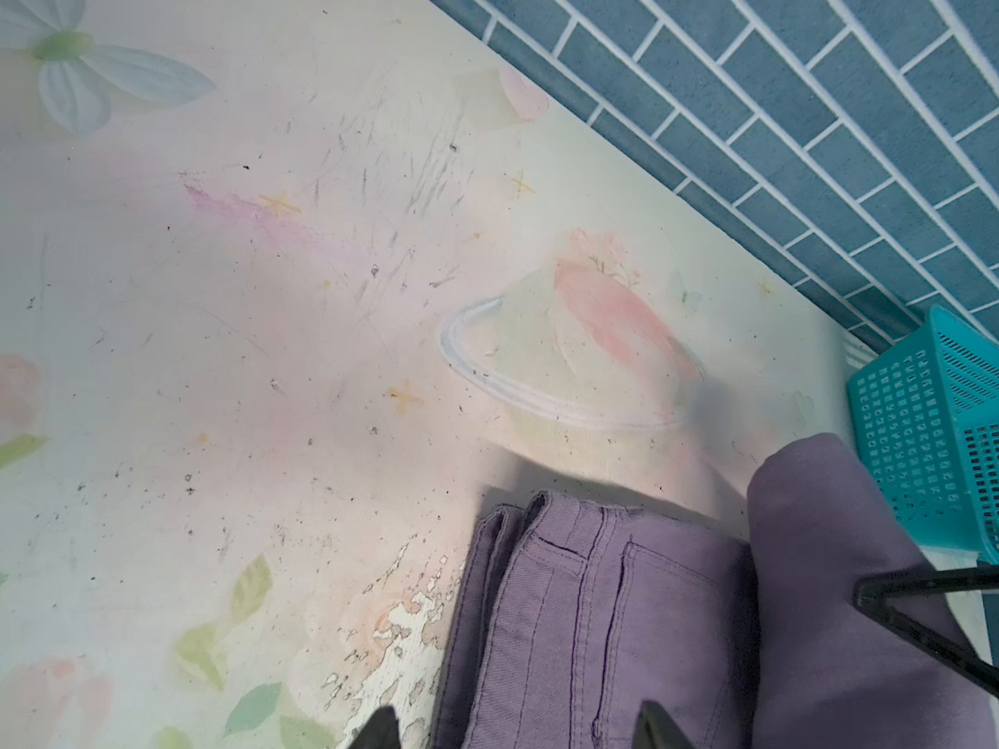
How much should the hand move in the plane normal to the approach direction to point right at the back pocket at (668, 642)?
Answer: The gripper should go 102 millimeters to the right and 176 millimeters down.
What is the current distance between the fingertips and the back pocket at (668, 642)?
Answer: 261 millimeters in a straight line.
